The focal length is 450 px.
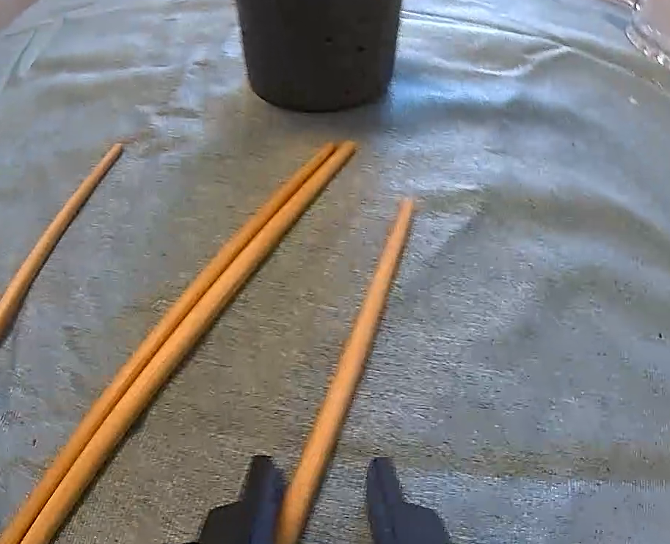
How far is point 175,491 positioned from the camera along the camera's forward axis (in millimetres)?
116

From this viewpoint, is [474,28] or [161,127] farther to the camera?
[474,28]

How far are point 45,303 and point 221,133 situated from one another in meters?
0.108

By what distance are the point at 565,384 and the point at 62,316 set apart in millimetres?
184

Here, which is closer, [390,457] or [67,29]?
[390,457]

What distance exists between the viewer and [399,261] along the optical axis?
16.0cm

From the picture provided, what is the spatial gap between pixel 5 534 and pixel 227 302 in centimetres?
11.4

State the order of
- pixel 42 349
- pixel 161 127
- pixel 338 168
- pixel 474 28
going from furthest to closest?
1. pixel 474 28
2. pixel 161 127
3. pixel 338 168
4. pixel 42 349

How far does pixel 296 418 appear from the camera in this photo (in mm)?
130

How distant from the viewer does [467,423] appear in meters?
0.129

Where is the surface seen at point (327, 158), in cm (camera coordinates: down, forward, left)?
(-4.8, 18.8, 0.3)

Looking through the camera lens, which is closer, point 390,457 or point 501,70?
point 390,457

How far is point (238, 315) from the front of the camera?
148 mm

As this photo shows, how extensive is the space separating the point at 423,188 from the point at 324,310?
6.9cm

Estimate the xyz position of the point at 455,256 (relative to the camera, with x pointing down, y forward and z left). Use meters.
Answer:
(-0.006, 0.162, -0.044)

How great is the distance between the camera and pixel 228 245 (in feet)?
0.522

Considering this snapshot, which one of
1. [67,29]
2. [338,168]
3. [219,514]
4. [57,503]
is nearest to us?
[219,514]

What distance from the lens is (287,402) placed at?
132 millimetres

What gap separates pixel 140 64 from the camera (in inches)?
9.54

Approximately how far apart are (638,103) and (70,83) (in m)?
0.364

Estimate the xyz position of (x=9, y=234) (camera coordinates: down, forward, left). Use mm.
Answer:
(-25, 172, 151)

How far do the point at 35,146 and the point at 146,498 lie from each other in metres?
0.201

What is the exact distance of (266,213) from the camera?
16.8cm
